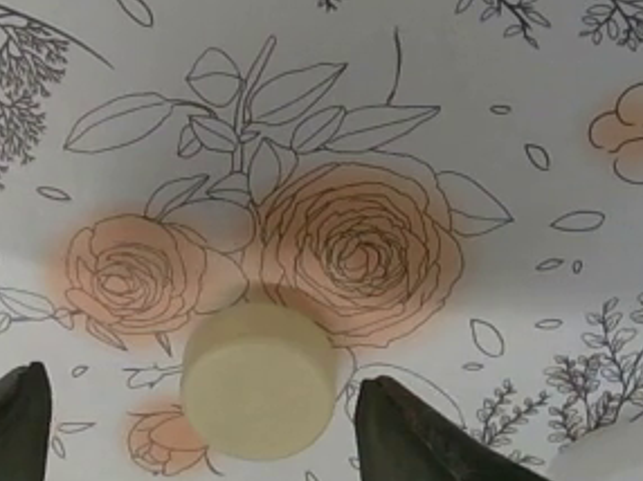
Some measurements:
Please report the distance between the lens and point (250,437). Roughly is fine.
approximately 169 mm
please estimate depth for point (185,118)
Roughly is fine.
approximately 151 mm
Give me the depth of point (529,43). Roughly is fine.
approximately 147 mm
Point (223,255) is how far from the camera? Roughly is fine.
approximately 163 mm
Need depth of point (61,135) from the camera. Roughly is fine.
approximately 152 mm
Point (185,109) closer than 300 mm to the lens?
yes
